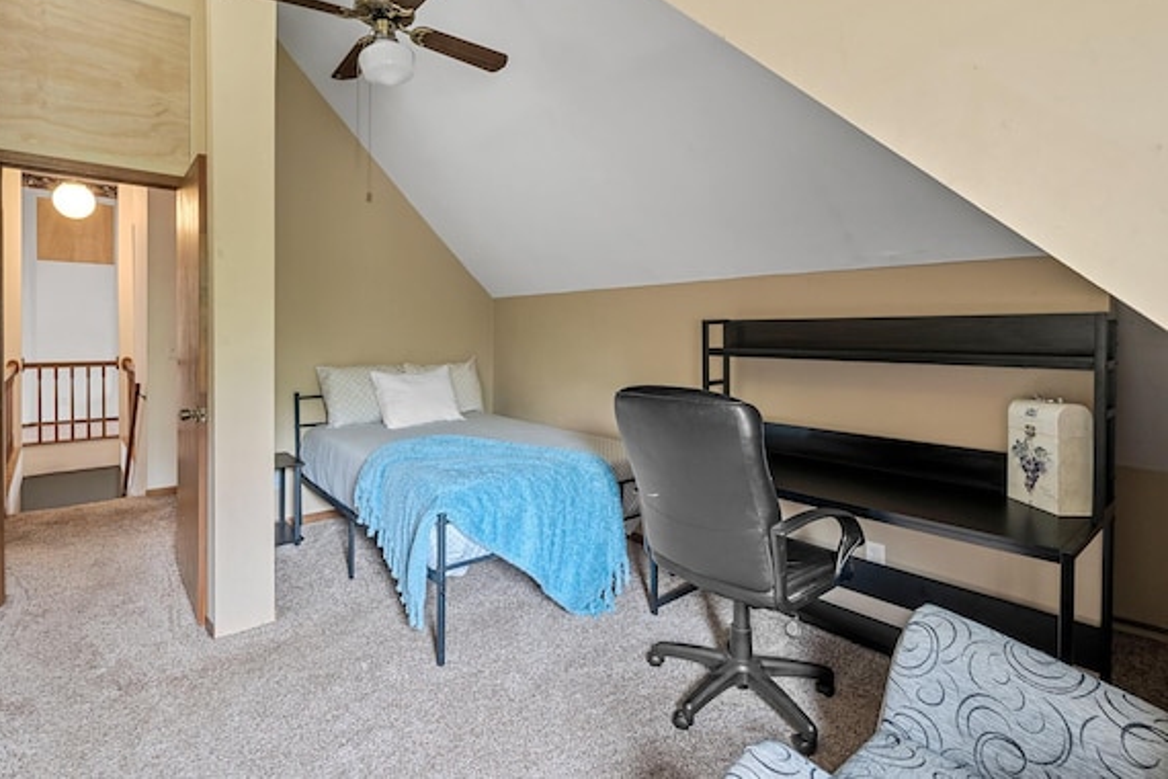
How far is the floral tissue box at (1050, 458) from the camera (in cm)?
193.3
